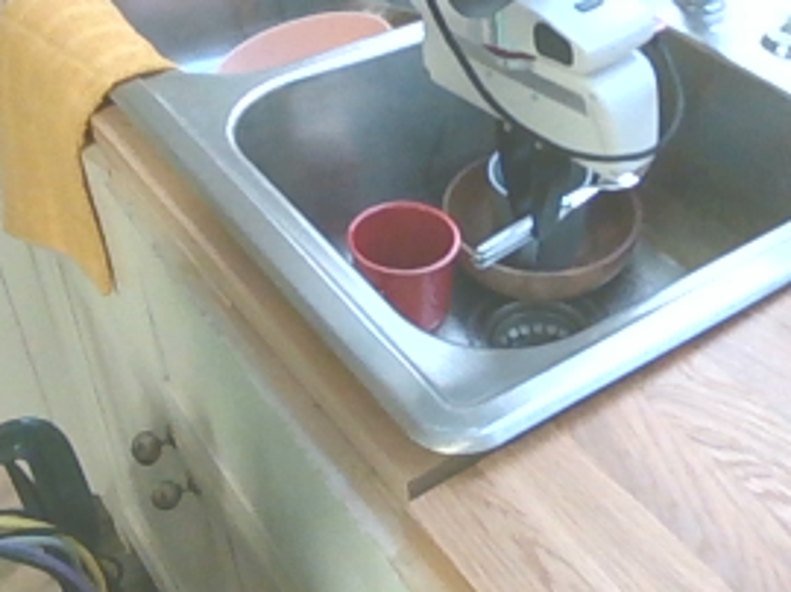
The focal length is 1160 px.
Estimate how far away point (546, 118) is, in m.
0.75
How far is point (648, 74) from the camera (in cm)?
70.7
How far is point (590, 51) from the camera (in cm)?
67.2
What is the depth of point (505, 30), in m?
0.70
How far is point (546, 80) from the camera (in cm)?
73.7
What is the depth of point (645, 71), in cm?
70.5
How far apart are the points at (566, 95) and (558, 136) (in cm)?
3.3
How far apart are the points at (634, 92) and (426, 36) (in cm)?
18.5
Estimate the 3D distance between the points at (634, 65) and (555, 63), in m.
0.05
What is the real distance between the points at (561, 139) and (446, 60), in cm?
11.5
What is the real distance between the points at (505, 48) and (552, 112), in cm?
5.1
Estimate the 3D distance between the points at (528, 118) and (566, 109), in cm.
4.3
